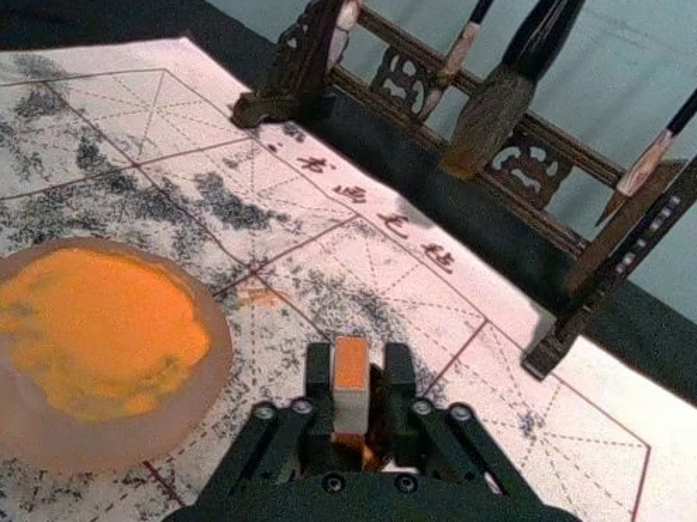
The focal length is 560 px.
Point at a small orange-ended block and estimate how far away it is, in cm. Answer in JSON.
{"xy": [352, 349], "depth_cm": 15.1}
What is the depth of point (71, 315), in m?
0.21
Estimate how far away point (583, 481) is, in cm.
24.8
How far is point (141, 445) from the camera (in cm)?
18.0
